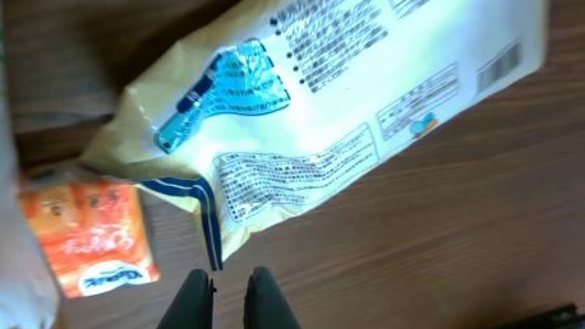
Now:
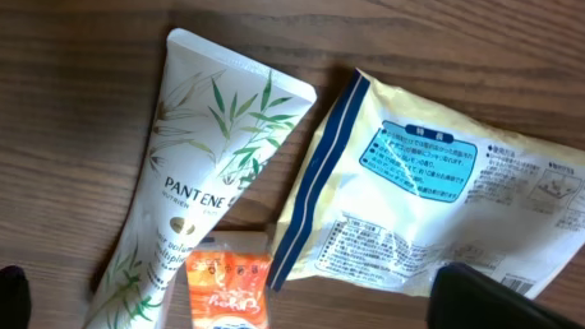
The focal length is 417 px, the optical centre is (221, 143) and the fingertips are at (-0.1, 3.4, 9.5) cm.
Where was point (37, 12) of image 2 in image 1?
out of view
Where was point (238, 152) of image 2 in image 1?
out of view
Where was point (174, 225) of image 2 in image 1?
out of view
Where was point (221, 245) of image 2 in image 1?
[63, 176]
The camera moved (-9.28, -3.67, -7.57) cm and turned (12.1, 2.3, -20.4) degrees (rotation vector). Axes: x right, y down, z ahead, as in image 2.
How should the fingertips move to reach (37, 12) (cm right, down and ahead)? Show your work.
In image 1: out of view, so can't triangulate
Depth by eye ≈ 19.3 cm
Right of the camera ≈ -8.6 cm
Down from the camera ≈ -6.2 cm
Offset = (right, down, depth) - fingertips = (-8.6, -6.2, 19.3) - (-0.1, 3.4, 9.5) = (-8.5, -9.6, 9.8) cm
Between the fingers? no
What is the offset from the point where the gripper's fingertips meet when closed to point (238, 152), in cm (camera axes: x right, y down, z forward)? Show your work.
In image 1: out of view, so can't triangulate
Depth by eye ≈ 19.7 cm
Right of the camera = (x - centre x) × depth / focal length = (238 - 221) × 19.7 / 417 = 0.8 cm
Down from the camera = (y - centre y) × depth / focal length = (152 - 143) × 19.7 / 417 = 0.4 cm
Offset = (right, down, depth) - fingertips = (0.8, 0.4, 19.7) - (-0.1, 3.4, 9.5) = (0.9, -3.0, 10.2) cm
Between the fingers? no
